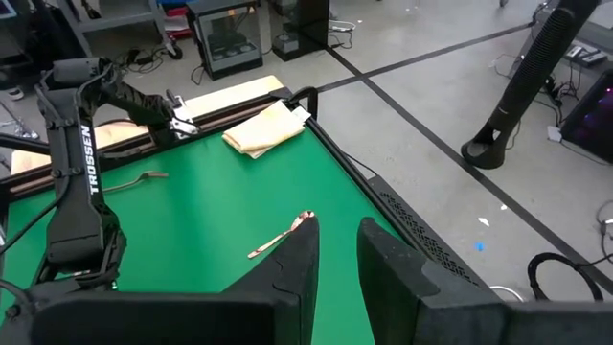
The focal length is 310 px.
the surface at (237,197) distance from lens (inches) = 28
the surface at (505,30) distance from lens (inches) = 128
the surface at (132,150) distance from lens (inches) = 31
the surface at (384,287) distance from lens (inches) = 3
